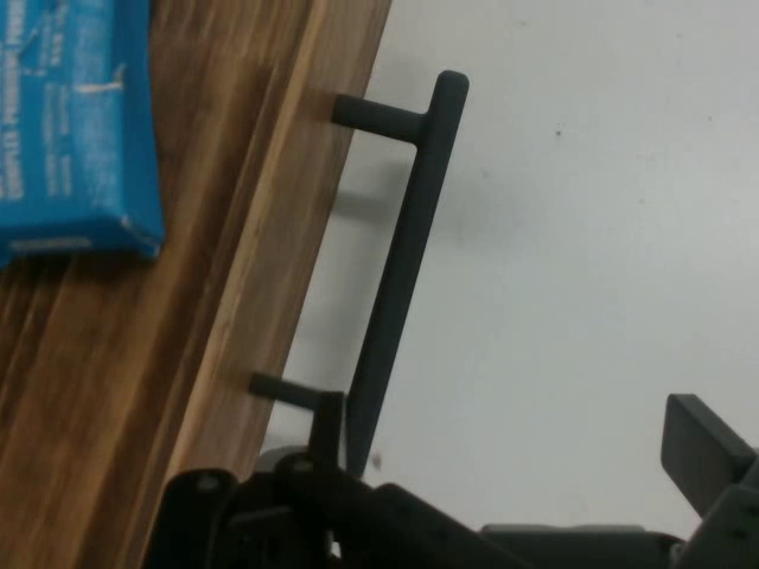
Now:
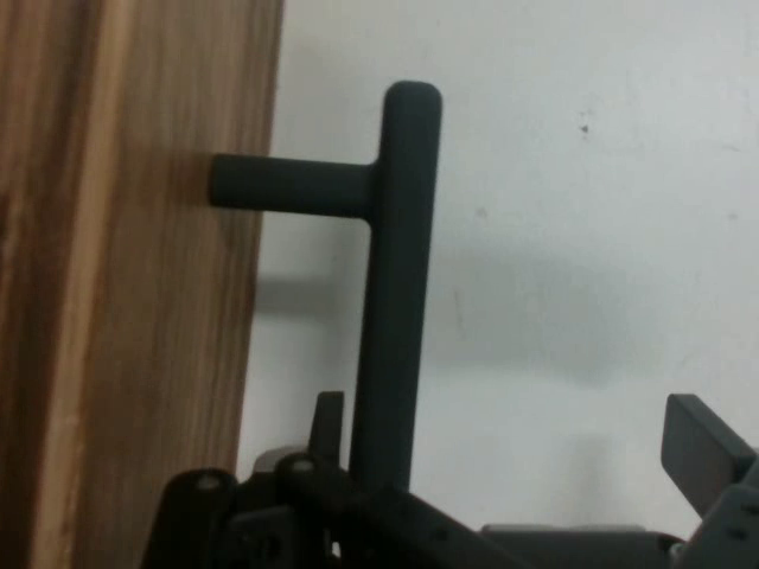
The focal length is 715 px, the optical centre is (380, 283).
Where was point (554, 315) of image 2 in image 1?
[519, 244]
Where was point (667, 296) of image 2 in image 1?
[592, 244]
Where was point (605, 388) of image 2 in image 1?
[543, 294]
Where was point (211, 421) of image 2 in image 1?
[301, 254]
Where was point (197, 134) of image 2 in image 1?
[334, 79]
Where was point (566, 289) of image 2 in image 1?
[530, 229]
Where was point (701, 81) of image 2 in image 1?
[637, 115]
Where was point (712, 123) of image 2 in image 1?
[639, 142]
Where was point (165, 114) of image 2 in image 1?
[326, 60]
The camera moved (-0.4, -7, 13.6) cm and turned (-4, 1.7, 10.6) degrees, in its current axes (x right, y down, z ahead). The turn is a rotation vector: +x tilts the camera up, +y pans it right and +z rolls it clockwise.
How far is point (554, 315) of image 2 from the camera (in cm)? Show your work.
Same point in image 1: (519, 244)
Lens distortion: small
Without the rotation = (519, 244) rotated by (4, -1.7, -10.6) degrees = (484, 171)
Shift in y = 171 - 315 = -144 px
Pixels from centre = 171 - 283 = -112 px
Depth = (focal length * move down - pixels from centre * move ahead) / shift = (715 * (-7) - (-112) * 13.6) / (-144) = (-5005 - (-1523.2)) / (-144) = -3481.8 / (-144) = 24.2 cm
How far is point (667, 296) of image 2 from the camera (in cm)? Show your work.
Same point in image 1: (592, 244)
Lens distortion: small
Without the rotation = (592, 244) rotated by (4, -1.7, -10.6) degrees = (555, 158)
Shift in y = 158 - 296 = -138 px
Pixels from centre = 158 - 283 = -125 px
Depth = (focal length * move down - pixels from centre * move ahead) / shift = (715 * (-7) - (-125) * 13.6) / (-138) = (-5005 - (-1700)) / (-138) = -3305 / (-138) = 23.9 cm
